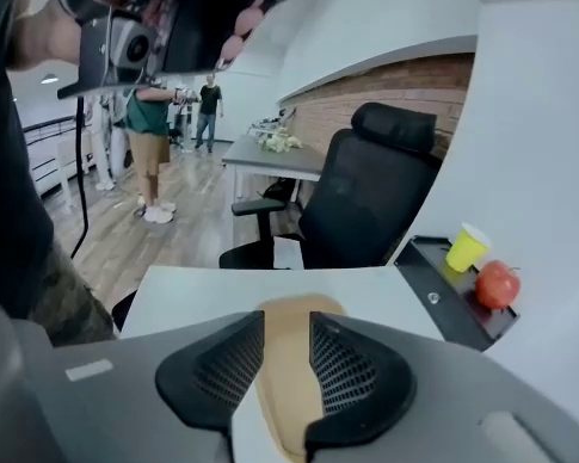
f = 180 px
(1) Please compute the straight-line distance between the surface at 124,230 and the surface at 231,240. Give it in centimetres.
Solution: Around 111.0cm.
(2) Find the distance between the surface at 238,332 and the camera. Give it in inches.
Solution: Close to 3.0in.
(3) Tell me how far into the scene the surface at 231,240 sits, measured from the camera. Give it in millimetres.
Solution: It's roughly 1123mm from the lens.
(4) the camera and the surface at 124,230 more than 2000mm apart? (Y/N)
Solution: N
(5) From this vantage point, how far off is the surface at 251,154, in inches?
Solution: The depth is 39.6in.
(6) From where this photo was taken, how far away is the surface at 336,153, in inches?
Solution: 30.7in.
